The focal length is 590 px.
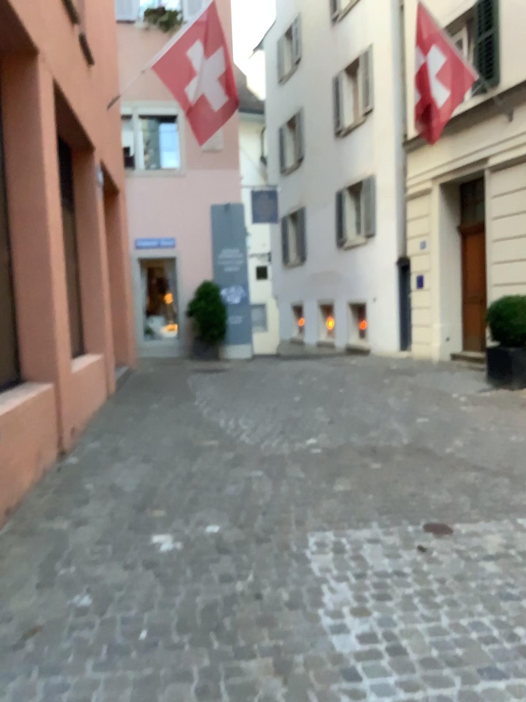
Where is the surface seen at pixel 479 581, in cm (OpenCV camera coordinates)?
(105, 115, 284)

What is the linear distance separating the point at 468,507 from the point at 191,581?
2.04m

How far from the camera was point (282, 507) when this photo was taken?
3.72 metres

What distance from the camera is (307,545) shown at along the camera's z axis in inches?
125

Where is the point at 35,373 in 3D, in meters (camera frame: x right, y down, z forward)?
(-1.72, 0.23, 4.47)

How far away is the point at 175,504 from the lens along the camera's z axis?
370cm

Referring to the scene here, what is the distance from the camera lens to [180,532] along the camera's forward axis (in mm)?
3285

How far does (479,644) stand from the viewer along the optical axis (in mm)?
2309

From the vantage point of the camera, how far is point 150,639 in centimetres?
224

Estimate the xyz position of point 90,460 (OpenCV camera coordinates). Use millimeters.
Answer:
(-1337, 915, 4578)

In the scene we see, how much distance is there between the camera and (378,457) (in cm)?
489

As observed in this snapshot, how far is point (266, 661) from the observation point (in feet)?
7.04

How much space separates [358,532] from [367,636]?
1.07 m

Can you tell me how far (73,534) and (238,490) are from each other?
116 centimetres

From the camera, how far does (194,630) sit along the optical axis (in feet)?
7.59
